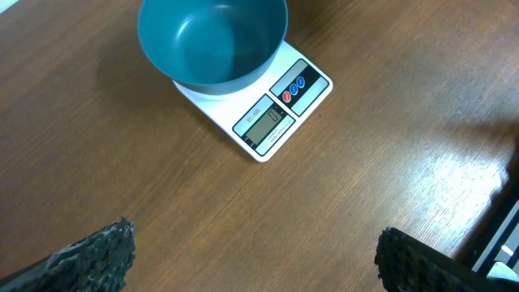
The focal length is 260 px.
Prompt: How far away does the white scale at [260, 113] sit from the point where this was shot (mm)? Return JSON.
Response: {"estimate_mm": 350}

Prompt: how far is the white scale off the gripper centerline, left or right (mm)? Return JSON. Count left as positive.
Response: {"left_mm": -1}

